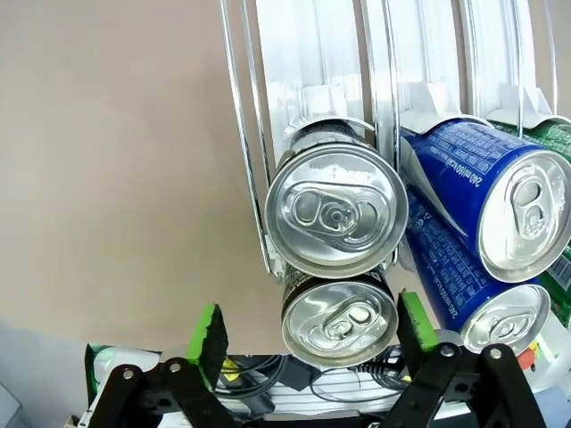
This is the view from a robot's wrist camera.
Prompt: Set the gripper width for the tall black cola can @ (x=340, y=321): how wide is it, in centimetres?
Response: 5.2 centimetres.

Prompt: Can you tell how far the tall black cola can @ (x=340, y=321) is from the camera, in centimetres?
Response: 13.5 centimetres.

